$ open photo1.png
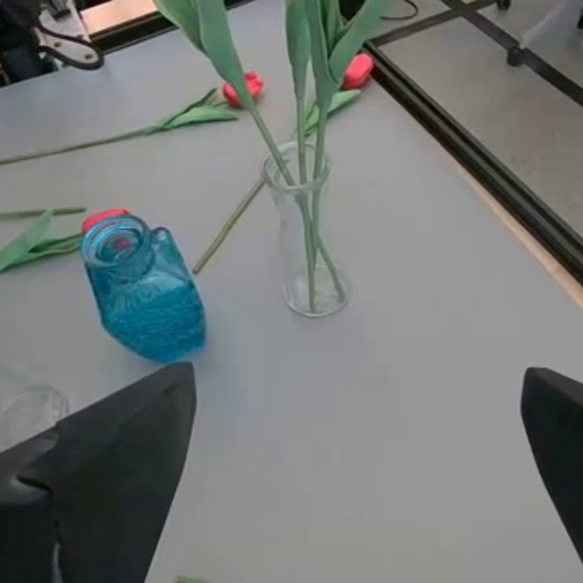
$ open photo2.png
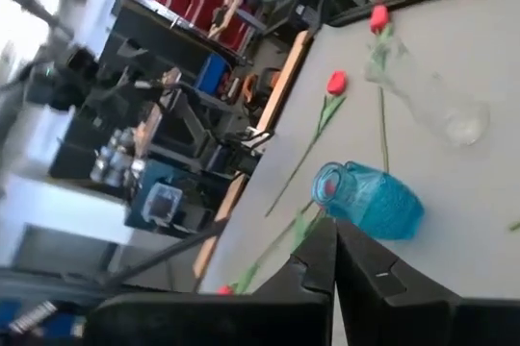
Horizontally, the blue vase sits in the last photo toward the right.
